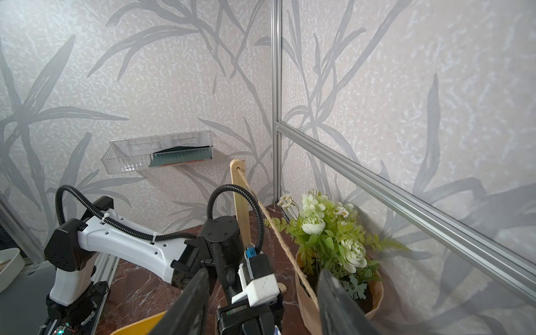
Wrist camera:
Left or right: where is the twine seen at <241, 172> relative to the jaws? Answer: left
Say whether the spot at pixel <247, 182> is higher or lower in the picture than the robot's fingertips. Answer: higher
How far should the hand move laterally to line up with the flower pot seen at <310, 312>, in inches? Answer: right 4.4 inches
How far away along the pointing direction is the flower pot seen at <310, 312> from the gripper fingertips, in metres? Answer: around 0.194 metres
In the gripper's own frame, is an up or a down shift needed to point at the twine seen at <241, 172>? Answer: down
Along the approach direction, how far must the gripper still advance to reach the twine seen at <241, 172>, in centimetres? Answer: around 25.7 centimetres
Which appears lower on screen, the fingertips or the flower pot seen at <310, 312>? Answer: the flower pot seen at <310, 312>
